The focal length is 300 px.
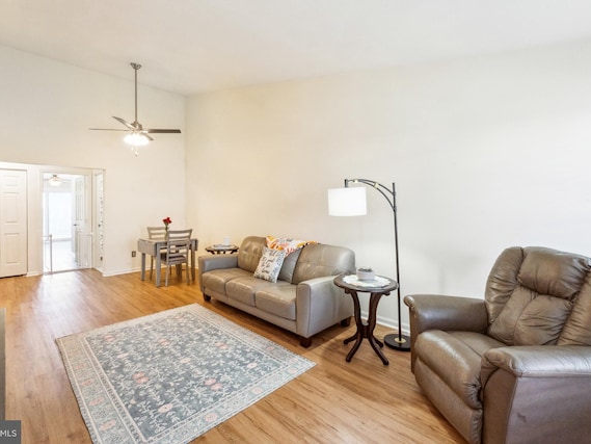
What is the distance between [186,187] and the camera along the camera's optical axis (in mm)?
6210

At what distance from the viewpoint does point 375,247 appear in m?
3.45

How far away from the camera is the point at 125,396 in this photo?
2020 millimetres

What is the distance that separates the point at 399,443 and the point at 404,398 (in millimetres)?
434

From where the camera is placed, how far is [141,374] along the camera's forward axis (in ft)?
7.50

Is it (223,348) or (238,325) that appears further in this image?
(238,325)

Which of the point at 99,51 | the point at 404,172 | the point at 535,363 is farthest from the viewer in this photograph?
the point at 99,51

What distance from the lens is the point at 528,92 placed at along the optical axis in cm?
261

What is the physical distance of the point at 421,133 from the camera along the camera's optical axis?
3.13m

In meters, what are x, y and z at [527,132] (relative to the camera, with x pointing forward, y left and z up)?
(2.62, -1.95, 0.76)

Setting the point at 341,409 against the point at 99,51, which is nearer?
the point at 341,409

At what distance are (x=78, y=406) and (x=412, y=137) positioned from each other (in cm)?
362

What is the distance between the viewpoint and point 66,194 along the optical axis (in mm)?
10063

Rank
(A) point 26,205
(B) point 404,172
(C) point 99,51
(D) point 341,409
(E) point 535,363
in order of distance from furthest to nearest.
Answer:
(A) point 26,205 > (C) point 99,51 > (B) point 404,172 > (D) point 341,409 > (E) point 535,363

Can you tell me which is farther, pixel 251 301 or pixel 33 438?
pixel 251 301

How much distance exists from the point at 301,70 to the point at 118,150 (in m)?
3.71

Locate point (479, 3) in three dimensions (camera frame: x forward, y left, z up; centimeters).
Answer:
(221, -132, 157)

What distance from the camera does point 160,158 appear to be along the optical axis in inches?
231

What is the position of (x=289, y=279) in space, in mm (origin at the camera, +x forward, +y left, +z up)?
(3608, 83, -691)

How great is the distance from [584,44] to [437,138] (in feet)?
3.84

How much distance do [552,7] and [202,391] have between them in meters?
3.65

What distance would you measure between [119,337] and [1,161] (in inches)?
140

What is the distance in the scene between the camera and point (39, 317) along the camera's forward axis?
3328 millimetres
